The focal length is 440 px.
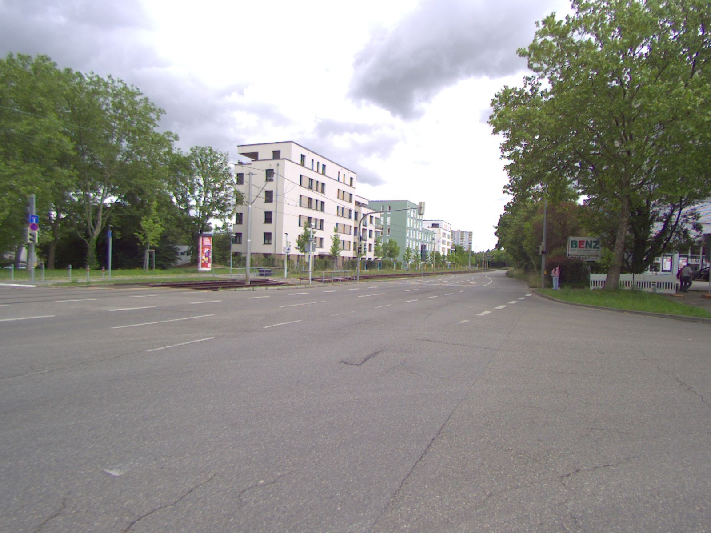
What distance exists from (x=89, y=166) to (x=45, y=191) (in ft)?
55.3

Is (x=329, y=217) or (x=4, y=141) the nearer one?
(x=4, y=141)

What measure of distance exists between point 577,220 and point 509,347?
2494cm

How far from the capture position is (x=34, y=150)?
109ft

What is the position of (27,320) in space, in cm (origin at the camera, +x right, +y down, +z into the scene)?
(-730, 114, 954)

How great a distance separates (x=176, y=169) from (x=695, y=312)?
5328 centimetres

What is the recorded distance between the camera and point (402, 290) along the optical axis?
2255 cm

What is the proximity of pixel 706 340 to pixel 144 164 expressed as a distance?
46962mm

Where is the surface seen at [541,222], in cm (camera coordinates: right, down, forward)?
(1463, -333, 3507)

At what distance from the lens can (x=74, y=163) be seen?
1577 inches

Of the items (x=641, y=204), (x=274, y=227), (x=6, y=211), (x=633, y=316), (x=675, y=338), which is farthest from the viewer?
(x=274, y=227)

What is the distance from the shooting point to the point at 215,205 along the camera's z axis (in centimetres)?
5659

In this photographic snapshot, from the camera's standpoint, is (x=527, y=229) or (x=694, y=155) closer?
(x=694, y=155)

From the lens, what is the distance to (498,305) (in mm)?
15493

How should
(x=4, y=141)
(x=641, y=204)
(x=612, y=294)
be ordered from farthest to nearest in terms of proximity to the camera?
1. (x=4, y=141)
2. (x=641, y=204)
3. (x=612, y=294)

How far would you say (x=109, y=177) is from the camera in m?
45.1

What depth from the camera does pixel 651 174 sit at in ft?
67.8

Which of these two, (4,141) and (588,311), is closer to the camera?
(588,311)

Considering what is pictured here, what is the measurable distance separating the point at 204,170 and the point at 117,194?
11.0 metres

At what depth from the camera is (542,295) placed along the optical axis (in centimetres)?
2167

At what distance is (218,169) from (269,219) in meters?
10.5

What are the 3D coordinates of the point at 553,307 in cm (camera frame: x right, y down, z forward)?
(688, 138, 1546)

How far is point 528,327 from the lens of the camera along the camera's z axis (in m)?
10.1
